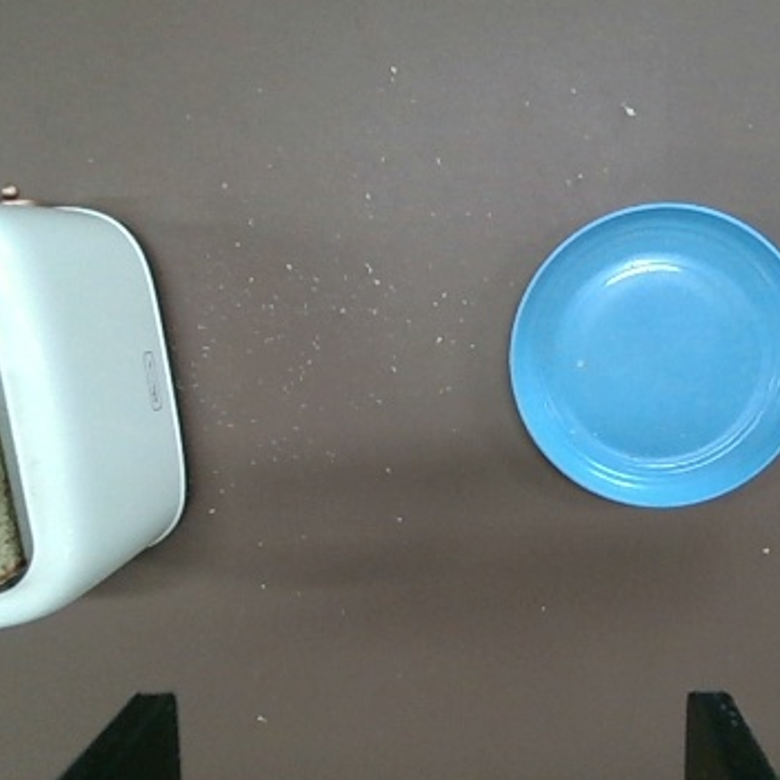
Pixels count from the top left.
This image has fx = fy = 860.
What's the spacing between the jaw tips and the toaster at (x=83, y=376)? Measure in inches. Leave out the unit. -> 14.3
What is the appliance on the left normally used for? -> It is normally used for toasting slices of bread.
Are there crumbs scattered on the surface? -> Yes, lots of small crumbs.
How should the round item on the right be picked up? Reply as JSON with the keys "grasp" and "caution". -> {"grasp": "Grip it by the rim and keep it level", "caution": "Avoid tilting it, so any loose bits on it don't fall off"}
